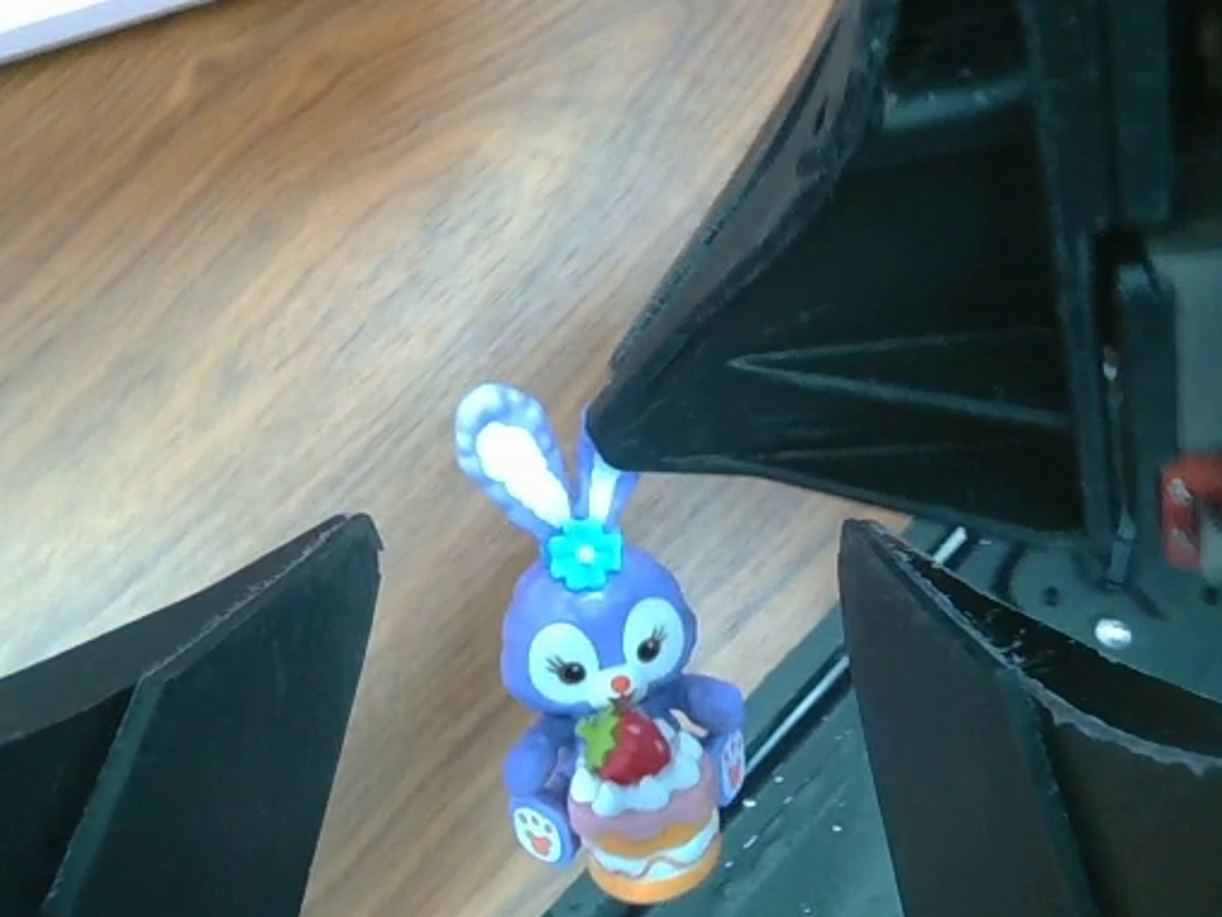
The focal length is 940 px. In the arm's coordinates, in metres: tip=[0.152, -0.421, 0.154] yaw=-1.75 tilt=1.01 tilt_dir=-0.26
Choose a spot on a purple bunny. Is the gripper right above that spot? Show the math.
Purple bunny: at (595, 691)
Spot straight below the gripper: (596, 542)
Gap right in the image ≈ 0.001 m
Gap up in the image ≈ -0.026 m
Image right, in the arm's axes = (cos(yaw), sin(yaw)) = (cos(-1.75), sin(-1.75)) = (-0.178, -0.984)
Image up, in the arm's axes = (-sin(yaw), cos(yaw)) = (0.984, -0.178)
Move = gap right · image right + gap up · image up = 0.001 · (-0.178, -0.984) + (-0.026) · (0.984, -0.178) = (-0.026, 0.004) m
Target = tip + move = (0.152, -0.421) + (-0.026, 0.004) = (0.126, -0.417) m
Length of the move = √((-0.026)² + 0.004²) = 0.026 m
Lined up (within 0.02 m)? 0.026 ≥ 0.02, so no
